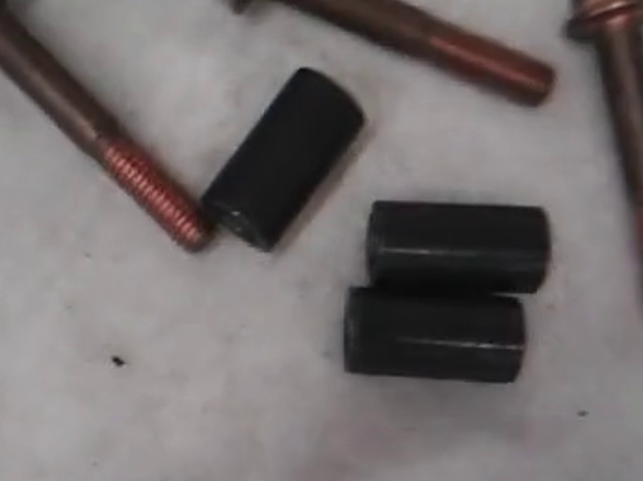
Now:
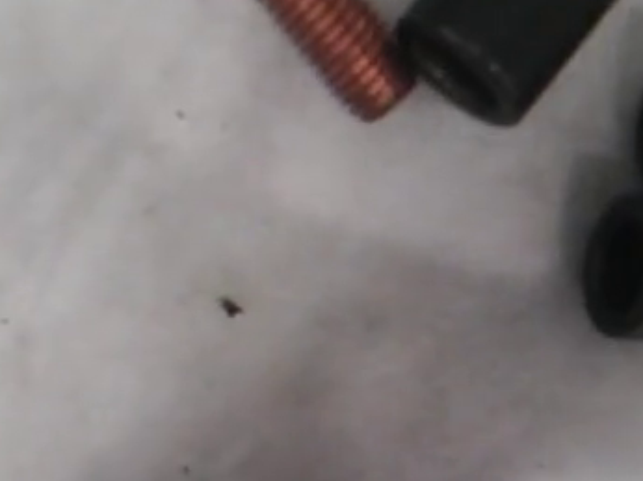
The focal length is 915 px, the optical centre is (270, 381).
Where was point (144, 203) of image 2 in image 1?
[68, 303]
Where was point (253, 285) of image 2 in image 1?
[133, 349]
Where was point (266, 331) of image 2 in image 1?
[142, 376]
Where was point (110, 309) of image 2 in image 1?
[49, 364]
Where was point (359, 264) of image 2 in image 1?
[197, 336]
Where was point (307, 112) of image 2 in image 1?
[161, 250]
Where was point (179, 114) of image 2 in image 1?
[87, 254]
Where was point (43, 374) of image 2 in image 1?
[10, 403]
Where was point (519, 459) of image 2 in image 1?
[311, 458]
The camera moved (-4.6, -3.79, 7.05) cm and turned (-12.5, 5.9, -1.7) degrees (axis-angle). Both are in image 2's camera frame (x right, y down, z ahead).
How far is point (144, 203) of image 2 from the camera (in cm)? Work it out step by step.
In image 1: (68, 303)
Lens distortion: small
With the camera's turn undone = (68, 303) rotated by (12.5, -5.9, 1.7) degrees = (-40, 81)
Shift in x = -40 - 144 = -184 px
Pixels from centre = -40 - 270 = -310 px
Depth = (focal length · move right - pixels from centre · move ahead) / shift = (915 · (-4.6) - (-310) · 7.05) / (-184) = (-4209 - (-2185.5)) / (-184) = -2023.5 / (-184) = 11.0 cm
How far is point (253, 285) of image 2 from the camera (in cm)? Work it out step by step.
In image 1: (133, 349)
Lens distortion: small
With the camera's turn undone = (133, 349) rotated by (12.5, -5.9, 1.7) degrees = (32, 135)
Shift in x = 32 - 253 = -221 px
Pixels from centre = 32 - 270 = -238 px
Depth = (focal length · move right - pixels from centre · move ahead) / shift = (915 · (-4.6) - (-238) · 7.05) / (-221) = (-4209 - (-1677.9)) / (-221) = -2531.1 / (-221) = 11.5 cm
